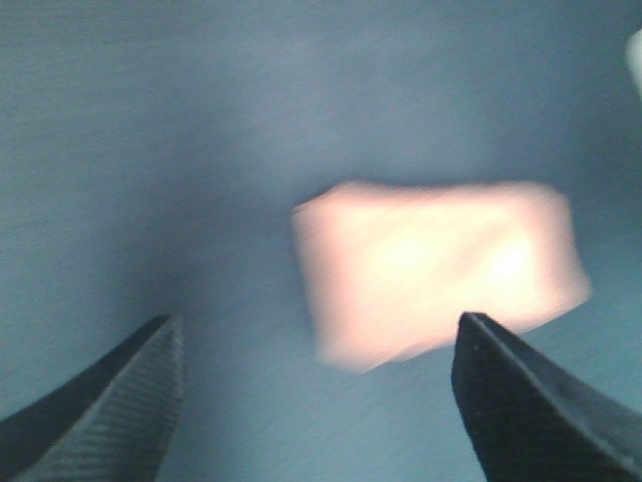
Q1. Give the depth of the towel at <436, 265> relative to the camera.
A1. around 36.2 cm

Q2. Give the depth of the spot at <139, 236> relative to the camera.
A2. around 31.0 cm

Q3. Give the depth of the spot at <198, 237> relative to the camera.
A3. around 32.0 cm

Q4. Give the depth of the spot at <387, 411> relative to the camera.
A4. around 34.2 cm

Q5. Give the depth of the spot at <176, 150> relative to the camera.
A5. around 32.3 cm

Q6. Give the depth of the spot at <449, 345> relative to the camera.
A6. around 35.8 cm

